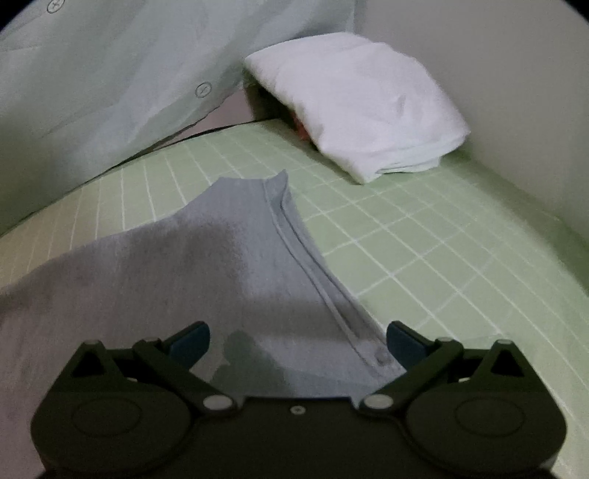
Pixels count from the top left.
Query: Which lies at a shorter distance from the camera: the hem located at (x=295, y=236) or pixel (x=401, y=205)? Return JSON.
Result: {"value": "hem located at (x=295, y=236)"}
Query: How far back from the lens is pixel (x=225, y=369) (centimeters)? Return JSON.
Result: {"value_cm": 14.8}
Query: Say which is more distant from the camera: pixel (x=91, y=275) or pixel (x=145, y=447). Return JSON.
Result: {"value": "pixel (x=91, y=275)"}
